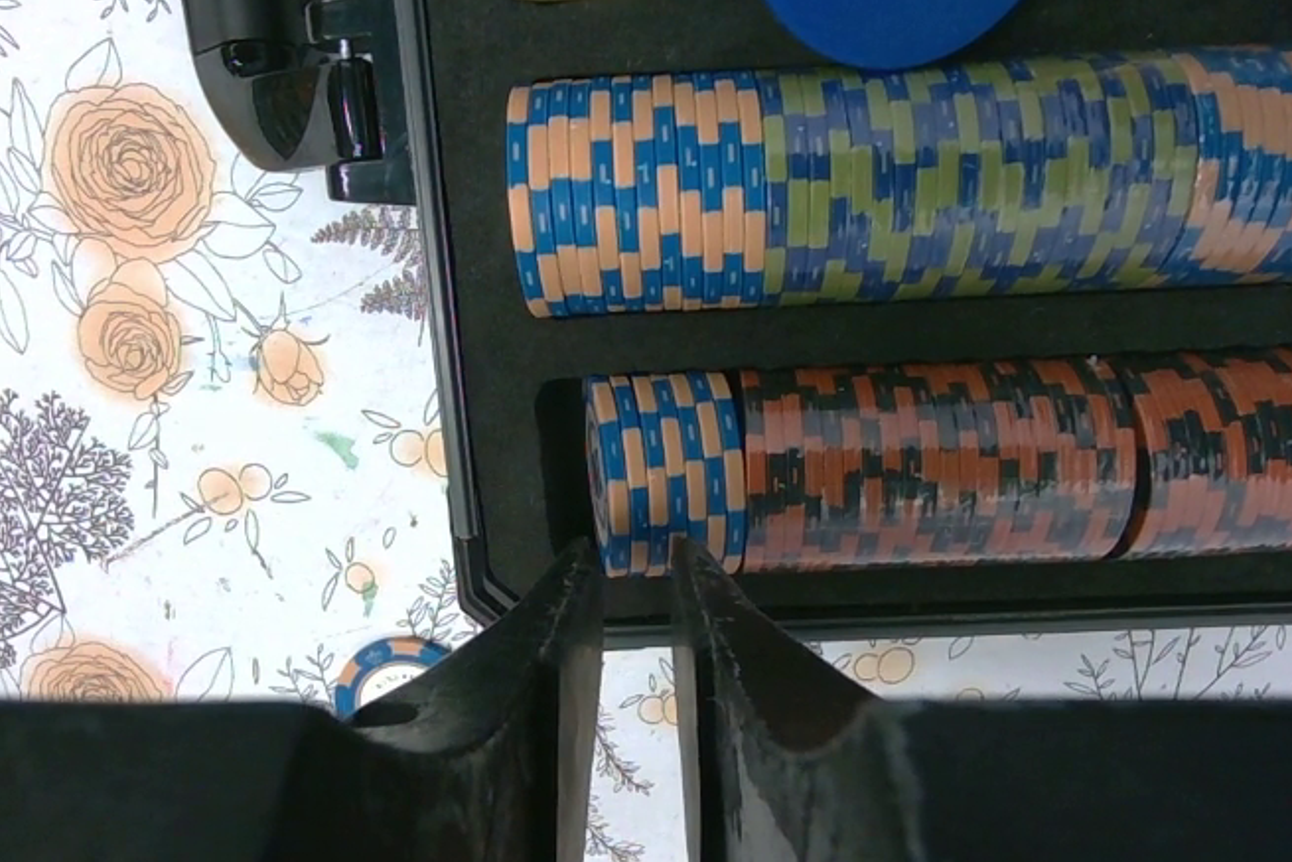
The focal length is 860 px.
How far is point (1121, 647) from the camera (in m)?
0.229
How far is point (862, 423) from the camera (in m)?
0.147
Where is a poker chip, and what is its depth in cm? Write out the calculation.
Location: (1214, 164)
Edges: (983, 65), (995, 295)
Size in the image = √((995 - 983)² + (295 - 65)²) = 230 px
Real size ≈ 3.7 cm
Depth = focal length · real size / size in the image = 860 · 3.7 / 230 = 13.8 cm
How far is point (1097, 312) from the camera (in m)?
0.152
